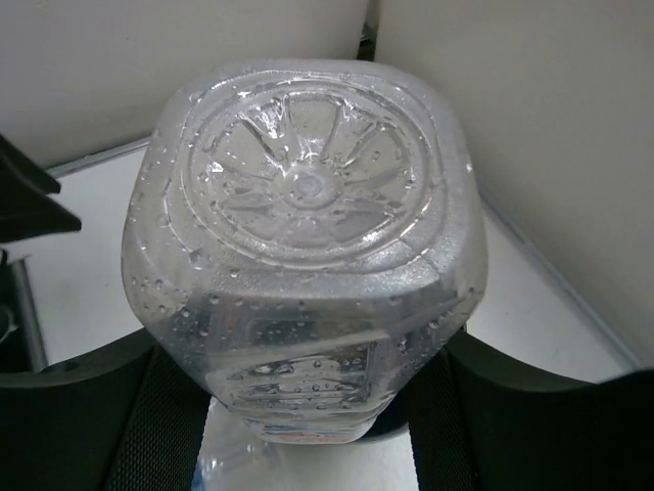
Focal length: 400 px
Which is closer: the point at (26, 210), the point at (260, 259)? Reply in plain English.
The point at (260, 259).
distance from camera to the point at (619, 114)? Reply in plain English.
The camera is 19 inches from the point at (619, 114).
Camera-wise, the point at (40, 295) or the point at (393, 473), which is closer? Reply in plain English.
The nearer one is the point at (393, 473).
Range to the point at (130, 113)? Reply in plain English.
The point at (130, 113) sits about 30 inches away.
